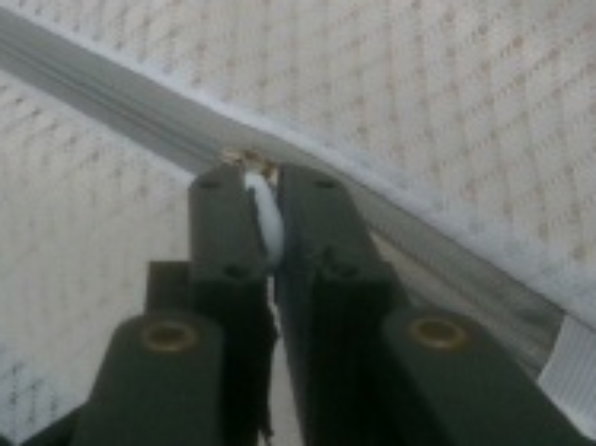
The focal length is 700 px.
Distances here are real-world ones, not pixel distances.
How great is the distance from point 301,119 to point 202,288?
0.10 meters

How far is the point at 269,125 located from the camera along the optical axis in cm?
17.8

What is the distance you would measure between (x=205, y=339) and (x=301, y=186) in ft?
0.13

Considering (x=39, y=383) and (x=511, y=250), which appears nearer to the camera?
(x=511, y=250)

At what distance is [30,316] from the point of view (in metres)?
0.18

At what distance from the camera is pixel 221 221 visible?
0.301 feet

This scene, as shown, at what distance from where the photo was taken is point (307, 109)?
17.5 cm

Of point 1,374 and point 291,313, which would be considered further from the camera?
point 1,374

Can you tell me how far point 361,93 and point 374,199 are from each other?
0.03 meters

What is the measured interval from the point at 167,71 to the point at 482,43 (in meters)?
0.08

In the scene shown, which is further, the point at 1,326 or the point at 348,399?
the point at 1,326

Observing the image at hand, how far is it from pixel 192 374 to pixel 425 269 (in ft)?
0.33

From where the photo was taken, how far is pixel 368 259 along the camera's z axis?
8.3cm

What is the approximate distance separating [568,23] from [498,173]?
3.8 cm

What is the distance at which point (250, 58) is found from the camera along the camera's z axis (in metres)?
0.18

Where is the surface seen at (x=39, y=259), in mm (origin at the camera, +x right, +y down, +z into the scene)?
(-70, 10, 180)

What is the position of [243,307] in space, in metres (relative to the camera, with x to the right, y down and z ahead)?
(-0.006, 0.009, 0.079)

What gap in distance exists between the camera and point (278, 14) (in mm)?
182

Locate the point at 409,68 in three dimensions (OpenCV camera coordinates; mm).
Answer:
(26, -37, 170)

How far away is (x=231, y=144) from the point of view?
178 mm

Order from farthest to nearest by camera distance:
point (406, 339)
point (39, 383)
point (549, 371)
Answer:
point (39, 383), point (549, 371), point (406, 339)

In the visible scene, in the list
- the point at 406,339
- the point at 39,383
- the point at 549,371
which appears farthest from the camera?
the point at 39,383

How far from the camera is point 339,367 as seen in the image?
8.0 centimetres
